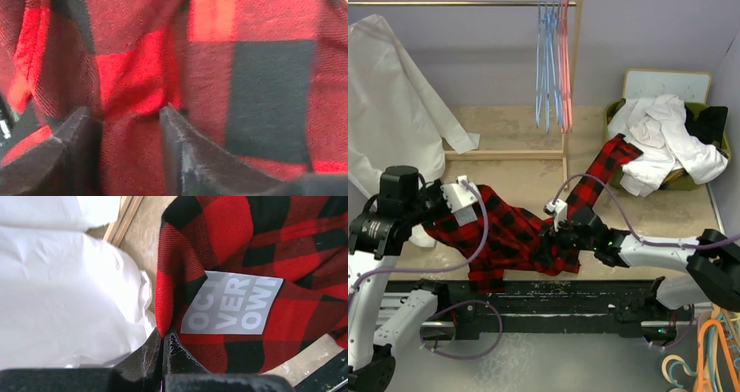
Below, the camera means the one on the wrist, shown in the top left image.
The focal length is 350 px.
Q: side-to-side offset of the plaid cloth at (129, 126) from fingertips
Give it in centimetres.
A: 0.2 to the right
